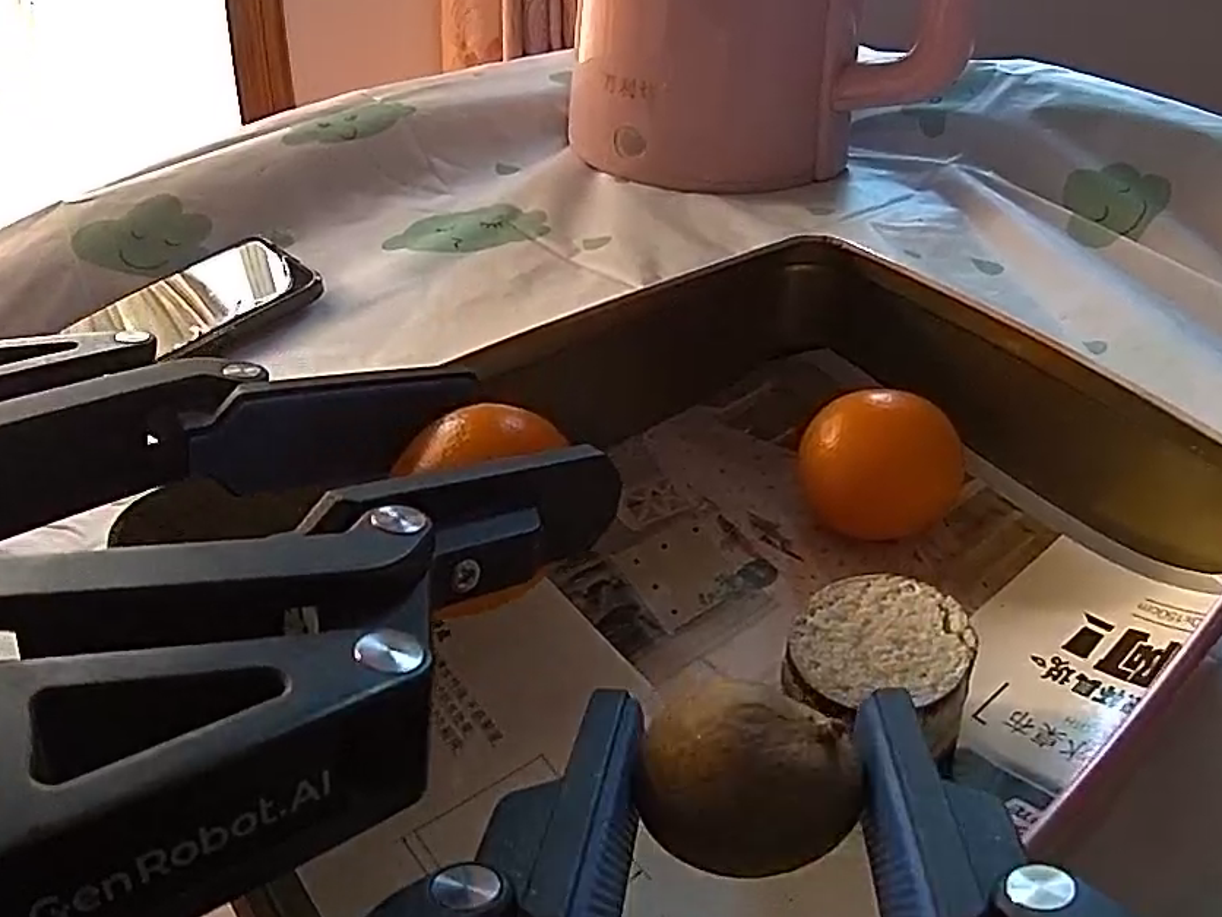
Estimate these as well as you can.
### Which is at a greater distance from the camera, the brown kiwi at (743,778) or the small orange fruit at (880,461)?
The small orange fruit.

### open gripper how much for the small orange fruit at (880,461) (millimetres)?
Roughly 38 mm.

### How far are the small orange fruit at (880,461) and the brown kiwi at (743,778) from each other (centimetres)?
Roughly 10.8 cm.

